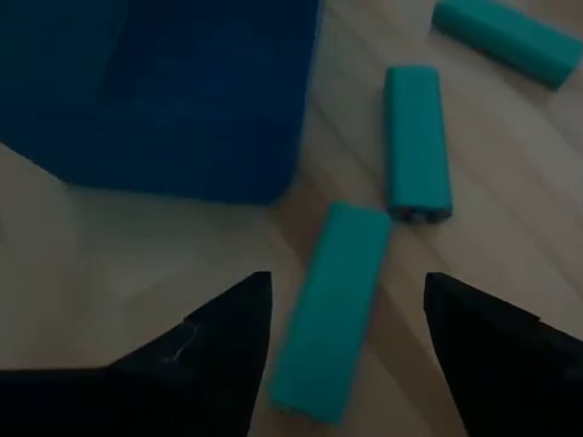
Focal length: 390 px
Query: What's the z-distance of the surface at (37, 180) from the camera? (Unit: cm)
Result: Around 18.1 cm.
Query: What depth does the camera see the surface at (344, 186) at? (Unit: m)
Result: It's about 0.173 m away.
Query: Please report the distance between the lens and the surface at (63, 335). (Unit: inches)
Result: Roughly 5.9 in.
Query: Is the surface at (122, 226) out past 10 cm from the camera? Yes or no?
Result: Yes
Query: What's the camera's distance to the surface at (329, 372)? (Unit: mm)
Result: About 130 mm from the camera.
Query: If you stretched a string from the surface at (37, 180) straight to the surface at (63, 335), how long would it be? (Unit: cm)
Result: Best guess: 7.4 cm.
